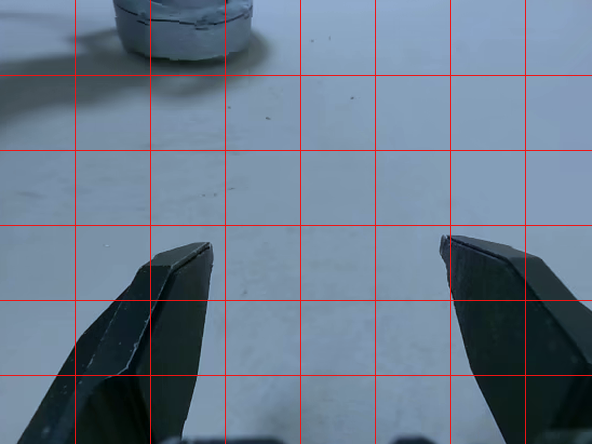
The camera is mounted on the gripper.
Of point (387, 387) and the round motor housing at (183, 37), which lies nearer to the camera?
Point (387, 387).
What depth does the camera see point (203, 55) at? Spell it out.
Twenty-six centimetres.
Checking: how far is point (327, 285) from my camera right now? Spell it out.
Seventeen centimetres.
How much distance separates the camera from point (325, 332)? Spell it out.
Sixteen centimetres.
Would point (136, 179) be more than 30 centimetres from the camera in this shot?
No.
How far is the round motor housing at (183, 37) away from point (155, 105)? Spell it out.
Five centimetres.
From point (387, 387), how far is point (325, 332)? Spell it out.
Three centimetres.
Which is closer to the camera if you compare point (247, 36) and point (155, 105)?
Point (155, 105).
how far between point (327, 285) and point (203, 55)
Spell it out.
Eighteen centimetres.
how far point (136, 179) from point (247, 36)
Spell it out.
Fifteen centimetres.
